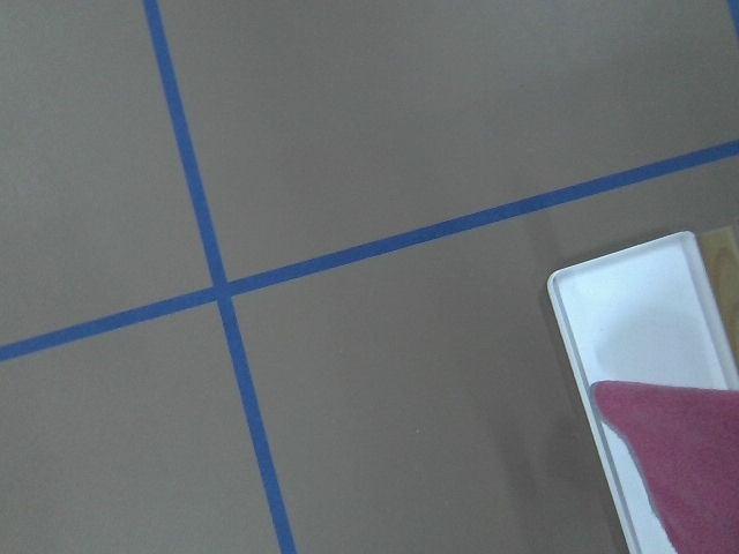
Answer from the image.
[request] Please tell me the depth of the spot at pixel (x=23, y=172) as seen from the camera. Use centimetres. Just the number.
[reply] 37.3
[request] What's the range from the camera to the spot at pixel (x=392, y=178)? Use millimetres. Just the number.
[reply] 374
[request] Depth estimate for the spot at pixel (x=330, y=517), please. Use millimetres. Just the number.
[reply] 361
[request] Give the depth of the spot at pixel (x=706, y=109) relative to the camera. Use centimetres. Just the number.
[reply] 37.7
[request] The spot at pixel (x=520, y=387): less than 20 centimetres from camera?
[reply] no
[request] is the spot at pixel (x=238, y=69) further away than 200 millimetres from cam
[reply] yes
